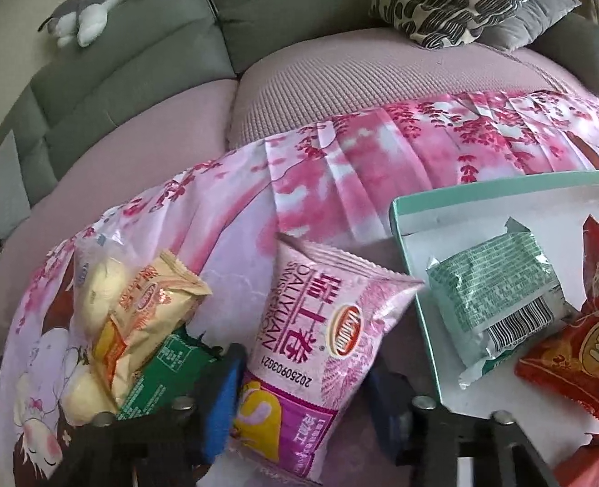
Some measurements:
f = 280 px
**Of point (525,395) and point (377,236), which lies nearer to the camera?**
point (525,395)

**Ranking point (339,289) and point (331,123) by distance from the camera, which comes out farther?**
point (331,123)

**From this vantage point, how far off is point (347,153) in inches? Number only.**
8.7

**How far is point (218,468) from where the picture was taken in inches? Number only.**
4.0

